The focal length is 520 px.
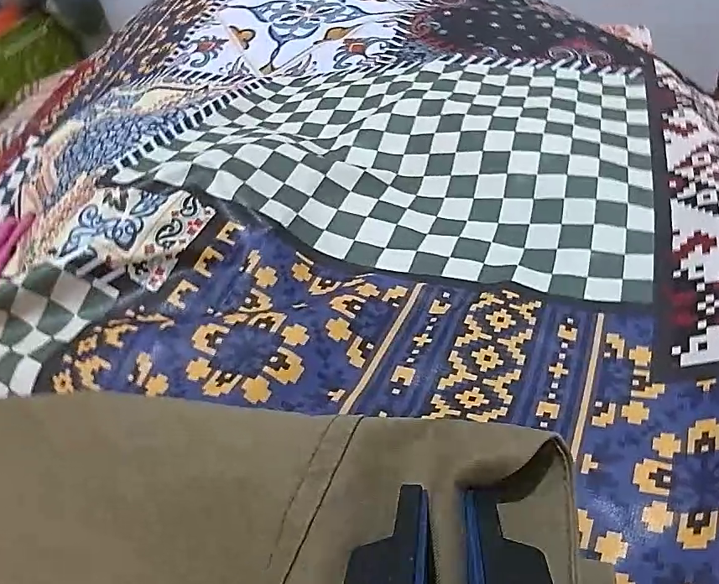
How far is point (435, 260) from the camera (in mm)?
222

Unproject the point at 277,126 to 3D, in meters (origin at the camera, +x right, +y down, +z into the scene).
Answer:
(-0.055, -0.108, 0.322)

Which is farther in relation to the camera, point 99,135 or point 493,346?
point 99,135

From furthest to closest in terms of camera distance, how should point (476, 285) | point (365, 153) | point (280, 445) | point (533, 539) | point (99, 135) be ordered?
point (99, 135) → point (365, 153) → point (476, 285) → point (280, 445) → point (533, 539)

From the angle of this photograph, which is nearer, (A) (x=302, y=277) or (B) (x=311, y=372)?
(B) (x=311, y=372)

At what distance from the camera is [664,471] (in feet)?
0.409

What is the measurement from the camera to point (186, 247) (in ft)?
0.701

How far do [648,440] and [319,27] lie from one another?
42.0 centimetres

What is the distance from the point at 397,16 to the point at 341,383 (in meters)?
0.359

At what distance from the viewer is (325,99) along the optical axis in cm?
33.4

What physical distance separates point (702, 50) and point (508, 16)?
3.459 feet

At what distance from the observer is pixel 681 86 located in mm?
268

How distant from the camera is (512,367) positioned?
169mm

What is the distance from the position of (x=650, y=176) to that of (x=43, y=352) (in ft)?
0.928

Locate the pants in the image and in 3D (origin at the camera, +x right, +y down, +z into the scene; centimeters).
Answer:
(119, 511), at (-6.4, 5.2, 11.4)

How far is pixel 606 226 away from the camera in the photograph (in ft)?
0.682

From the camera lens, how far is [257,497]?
0.112m

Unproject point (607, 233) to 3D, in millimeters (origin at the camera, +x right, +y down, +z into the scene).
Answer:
(106, -28, 206)
